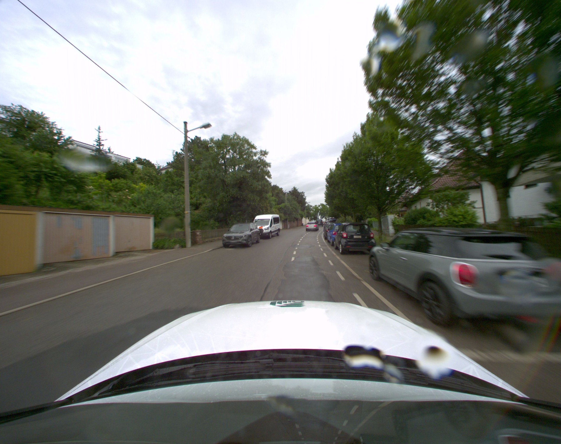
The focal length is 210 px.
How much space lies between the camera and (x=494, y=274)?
2826mm

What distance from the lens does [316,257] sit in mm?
9425

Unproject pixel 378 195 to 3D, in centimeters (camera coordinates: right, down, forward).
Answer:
(496, -132, 1108)

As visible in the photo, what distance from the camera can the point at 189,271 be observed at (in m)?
7.13

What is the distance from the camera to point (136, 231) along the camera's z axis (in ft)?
44.0

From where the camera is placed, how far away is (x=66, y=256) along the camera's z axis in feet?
30.7

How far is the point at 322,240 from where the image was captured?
17.6 meters

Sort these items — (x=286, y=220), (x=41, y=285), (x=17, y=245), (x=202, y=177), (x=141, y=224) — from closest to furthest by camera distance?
(x=41, y=285), (x=17, y=245), (x=141, y=224), (x=202, y=177), (x=286, y=220)

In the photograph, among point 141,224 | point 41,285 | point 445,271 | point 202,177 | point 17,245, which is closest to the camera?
point 445,271

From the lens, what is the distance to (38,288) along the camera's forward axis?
214 inches

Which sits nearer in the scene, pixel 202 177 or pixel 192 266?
pixel 192 266

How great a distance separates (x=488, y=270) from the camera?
9.28 feet

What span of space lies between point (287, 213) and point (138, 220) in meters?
37.7

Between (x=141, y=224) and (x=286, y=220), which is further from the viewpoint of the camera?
(x=286, y=220)

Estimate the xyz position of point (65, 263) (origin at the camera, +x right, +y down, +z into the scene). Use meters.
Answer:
(-9.40, 1.80, 9.01)

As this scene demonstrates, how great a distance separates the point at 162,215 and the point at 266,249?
47.1ft

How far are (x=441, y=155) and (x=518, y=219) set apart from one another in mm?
9278

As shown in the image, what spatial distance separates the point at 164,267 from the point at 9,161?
1616 centimetres

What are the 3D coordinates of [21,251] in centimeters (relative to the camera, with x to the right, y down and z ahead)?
(-924, 107, 738)

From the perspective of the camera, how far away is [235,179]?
23313 mm

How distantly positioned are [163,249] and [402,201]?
1585cm

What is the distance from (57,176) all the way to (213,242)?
13940 millimetres

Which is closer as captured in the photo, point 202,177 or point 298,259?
point 298,259
